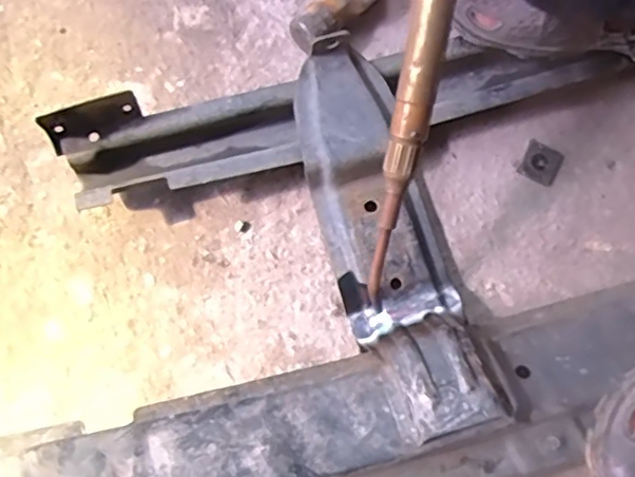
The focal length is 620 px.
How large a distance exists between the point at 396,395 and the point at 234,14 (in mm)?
381

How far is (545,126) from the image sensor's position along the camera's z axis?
57.3cm

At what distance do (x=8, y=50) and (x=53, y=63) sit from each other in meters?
0.044

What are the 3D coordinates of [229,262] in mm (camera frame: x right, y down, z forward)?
(-78, 21, 549)

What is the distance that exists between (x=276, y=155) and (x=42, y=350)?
0.264 meters

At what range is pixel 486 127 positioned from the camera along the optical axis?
570 millimetres

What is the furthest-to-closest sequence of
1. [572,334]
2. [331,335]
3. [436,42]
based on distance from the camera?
[331,335], [572,334], [436,42]

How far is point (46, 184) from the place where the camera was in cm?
56.0

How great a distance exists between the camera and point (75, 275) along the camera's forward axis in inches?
21.46

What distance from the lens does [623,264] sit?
54.9 centimetres

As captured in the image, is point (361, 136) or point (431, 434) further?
point (361, 136)

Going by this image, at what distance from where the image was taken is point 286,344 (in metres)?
0.538

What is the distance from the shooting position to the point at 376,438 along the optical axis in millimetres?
437

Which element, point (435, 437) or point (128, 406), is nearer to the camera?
point (435, 437)

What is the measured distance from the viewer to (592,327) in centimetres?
48.2

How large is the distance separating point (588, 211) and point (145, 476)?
0.428 metres

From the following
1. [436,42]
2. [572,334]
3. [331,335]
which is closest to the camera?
[436,42]

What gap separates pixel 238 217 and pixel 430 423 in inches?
9.62

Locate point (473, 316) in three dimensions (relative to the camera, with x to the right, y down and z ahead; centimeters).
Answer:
(13.6, 6.8, 54.2)

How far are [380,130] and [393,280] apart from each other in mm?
127

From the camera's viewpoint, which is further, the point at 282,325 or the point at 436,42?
the point at 282,325

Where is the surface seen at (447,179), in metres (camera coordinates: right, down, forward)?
(0.118, -0.053, 0.563)

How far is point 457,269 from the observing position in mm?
549
